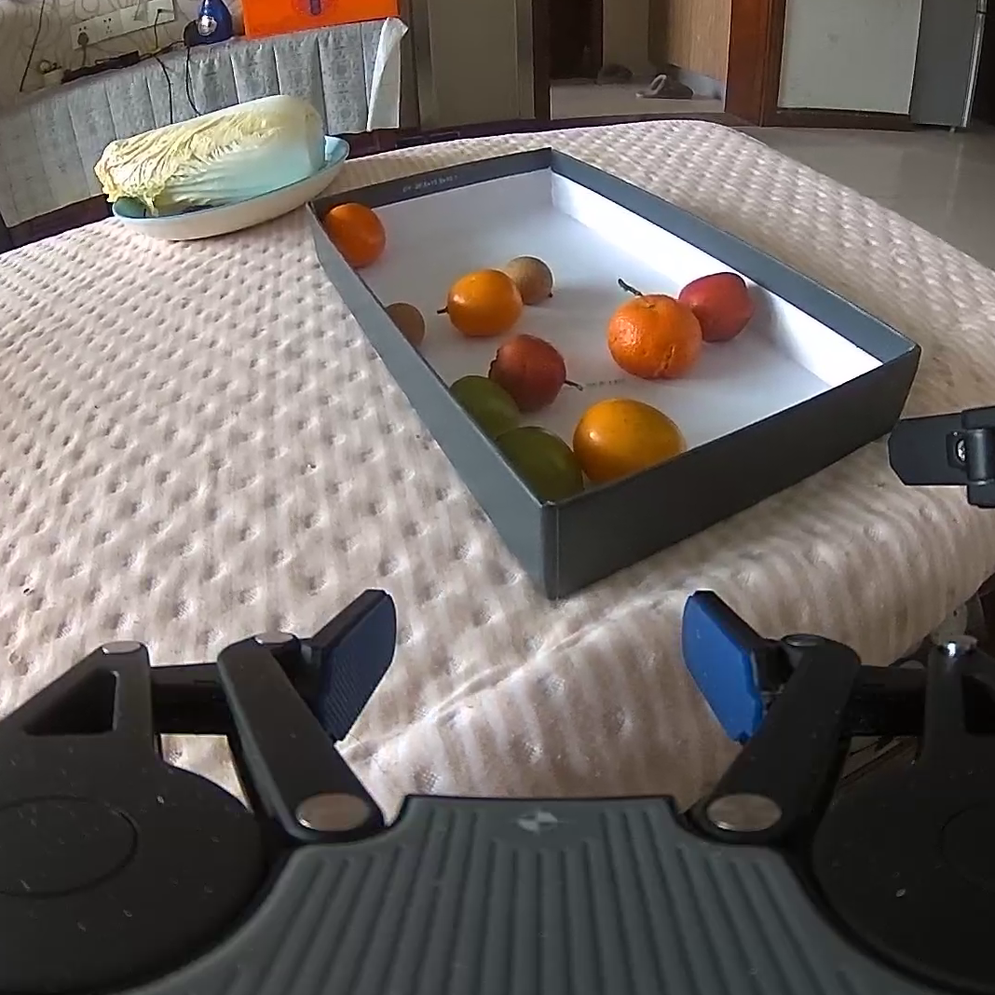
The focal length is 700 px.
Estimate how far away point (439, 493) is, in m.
0.25
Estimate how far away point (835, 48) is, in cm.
233.4
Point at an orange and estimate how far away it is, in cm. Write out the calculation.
Position in the image: (622, 436)
Edge pixels: (574, 453), (668, 418)
Apparent size = sqrt((668 - 574)^2 + (453 - 418)^2) = 100 px
Real size ≈ 3.4 cm
Distance = focal length * real size / apparent size = 700 * 3.4 / 100 = 23.8 cm
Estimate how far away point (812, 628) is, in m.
0.19
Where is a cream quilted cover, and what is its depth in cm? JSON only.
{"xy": [94, 436], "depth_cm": 28.2}
